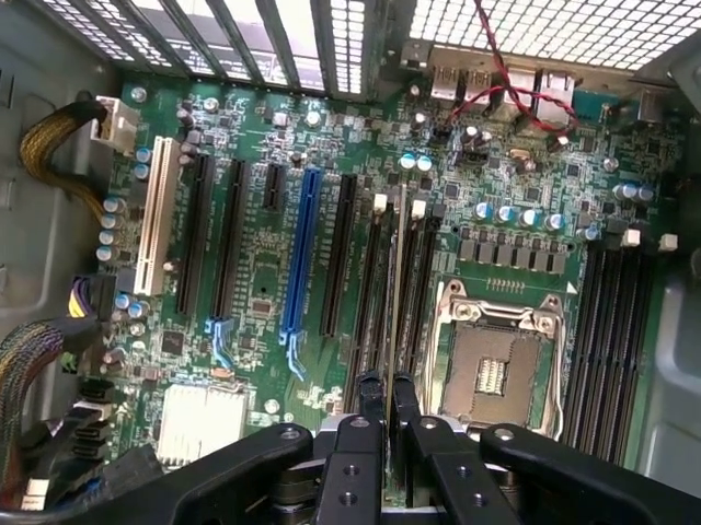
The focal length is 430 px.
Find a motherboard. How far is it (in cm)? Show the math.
Position in the image: (263, 286)
Edges: (101, 271), (585, 276)
Size in the image = √((585 − 101)² + (276 − 271)²) = 484 px
Real size ≈ 27.7 cm
Distance = focal length × real size ÷ size in the image = 430 × 27.7 ÷ 484 = 24.6 cm
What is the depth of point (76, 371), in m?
0.22
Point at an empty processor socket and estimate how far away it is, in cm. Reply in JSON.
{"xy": [492, 372], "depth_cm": 24.4}
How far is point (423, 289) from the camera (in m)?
0.24
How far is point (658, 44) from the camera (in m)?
0.18
